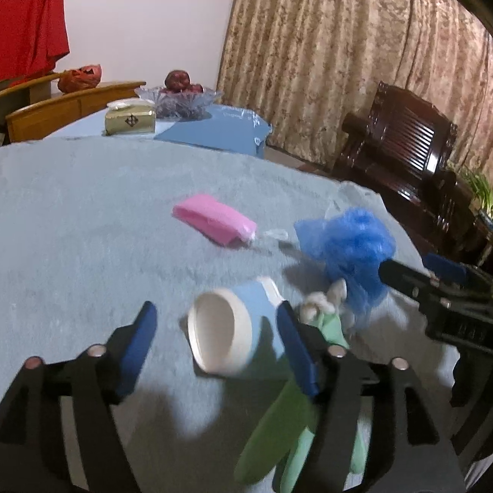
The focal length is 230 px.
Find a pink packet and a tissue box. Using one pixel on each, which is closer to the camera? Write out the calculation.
Pink packet: at (215, 220), depth ~ 22.0 cm
Tissue box: at (130, 120), depth ~ 42.6 cm
Depths: 22.0 < 42.6
Closer to the camera: pink packet
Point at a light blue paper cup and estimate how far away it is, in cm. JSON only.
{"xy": [238, 334], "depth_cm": 11.3}
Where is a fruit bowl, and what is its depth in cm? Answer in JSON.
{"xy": [177, 99], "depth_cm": 51.1}
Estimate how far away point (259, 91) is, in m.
1.818
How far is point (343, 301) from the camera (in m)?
0.163
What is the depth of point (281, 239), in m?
0.241
